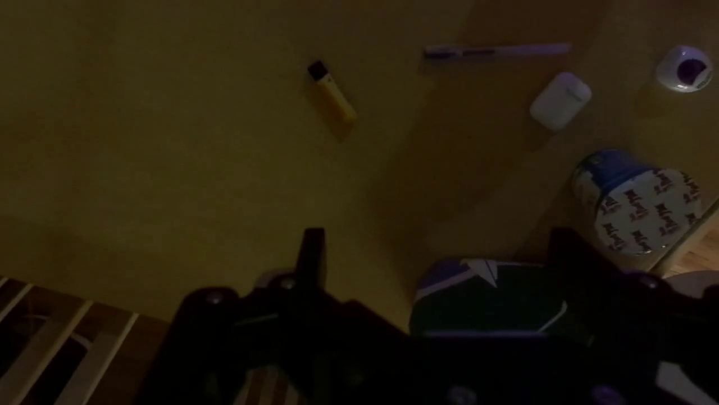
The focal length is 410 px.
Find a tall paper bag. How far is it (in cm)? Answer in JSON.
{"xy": [488, 303], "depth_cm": 48.7}
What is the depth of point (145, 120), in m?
0.439
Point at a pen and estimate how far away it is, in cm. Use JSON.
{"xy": [500, 50], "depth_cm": 39.9}
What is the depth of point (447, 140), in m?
0.450
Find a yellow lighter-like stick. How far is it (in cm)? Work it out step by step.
Position in the image: (332, 92)
Opposite edges: (312, 63), (353, 121)
Apparent span = sqrt((353 - 312)^2 + (121 - 63)^2) = 71 px
True span ≈ 6.8 cm
Depth = focal length * true span / apparent span = 410 * 6.8 / 71 = 39.3 cm
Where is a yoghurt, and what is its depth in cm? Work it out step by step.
Position in the image: (646, 211)
Opposite edges: (616, 254), (647, 165)
Apparent span = sqrt((647 - 616)^2 + (254 - 165)^2) = 94 px
True span ≈ 9.5 cm
Depth = focal length * true span / apparent span = 410 * 9.5 / 94 = 41.4 cm
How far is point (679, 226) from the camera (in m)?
0.410
